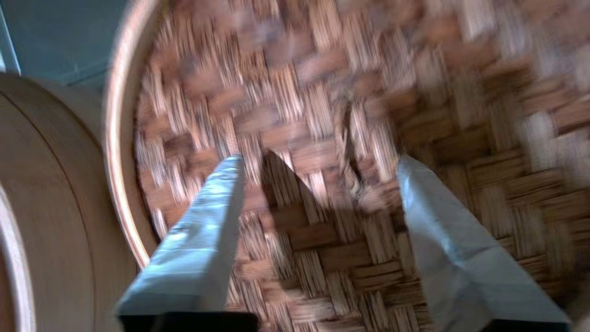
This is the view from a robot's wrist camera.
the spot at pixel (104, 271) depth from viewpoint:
162 millimetres
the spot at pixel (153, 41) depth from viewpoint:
161 millimetres
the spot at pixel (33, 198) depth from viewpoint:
138 millimetres
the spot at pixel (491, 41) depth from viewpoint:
126 millimetres
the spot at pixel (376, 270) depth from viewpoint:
144 millimetres
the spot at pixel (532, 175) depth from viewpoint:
129 millimetres
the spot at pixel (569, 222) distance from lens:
129 millimetres
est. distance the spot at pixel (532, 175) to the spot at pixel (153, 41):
197 millimetres
